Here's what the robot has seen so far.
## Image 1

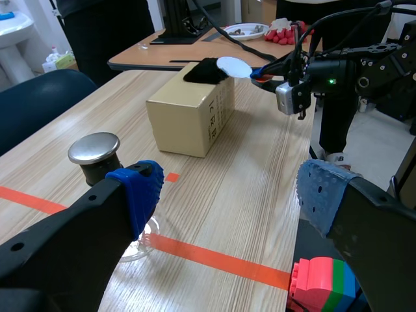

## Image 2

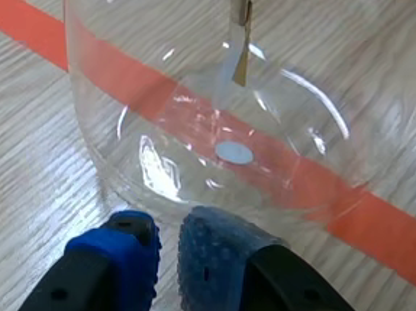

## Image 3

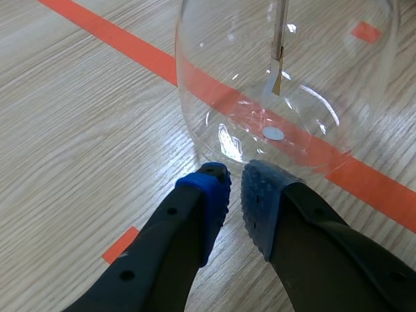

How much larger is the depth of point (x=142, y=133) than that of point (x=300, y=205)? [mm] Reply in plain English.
Roughly 105 millimeters farther from the camera.
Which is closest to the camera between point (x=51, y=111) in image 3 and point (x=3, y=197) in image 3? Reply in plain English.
That's point (x=3, y=197) in image 3.
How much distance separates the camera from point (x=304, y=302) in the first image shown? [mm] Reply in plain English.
The depth is 257 millimeters.
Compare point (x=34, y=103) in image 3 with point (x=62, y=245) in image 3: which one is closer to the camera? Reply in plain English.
Point (x=62, y=245) in image 3, by the look of it.
